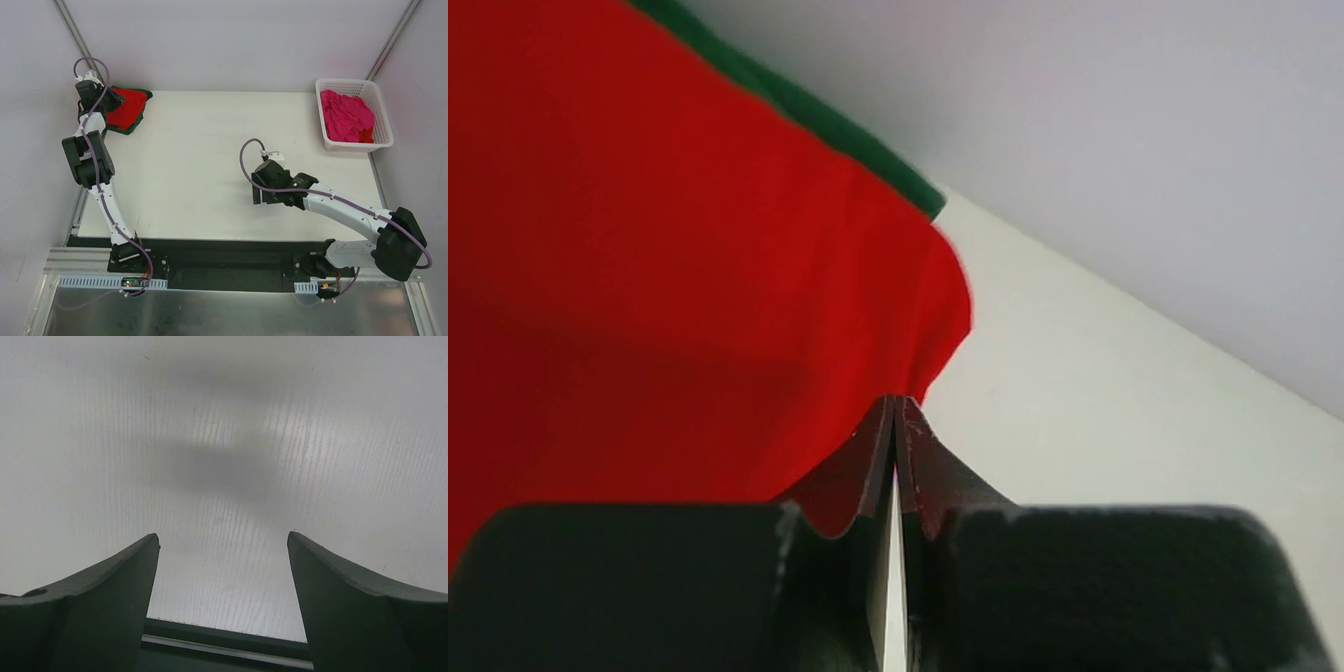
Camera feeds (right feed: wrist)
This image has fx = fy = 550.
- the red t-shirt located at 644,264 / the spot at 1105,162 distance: 9.0 inches
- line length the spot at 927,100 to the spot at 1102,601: 10.6 inches
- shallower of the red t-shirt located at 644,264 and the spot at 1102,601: the spot at 1102,601
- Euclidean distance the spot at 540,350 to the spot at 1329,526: 27.6 inches
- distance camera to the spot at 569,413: 6.7 inches
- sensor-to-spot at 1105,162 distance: 11.1 inches
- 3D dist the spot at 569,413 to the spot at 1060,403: 10.8 inches
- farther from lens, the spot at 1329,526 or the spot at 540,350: the spot at 1329,526
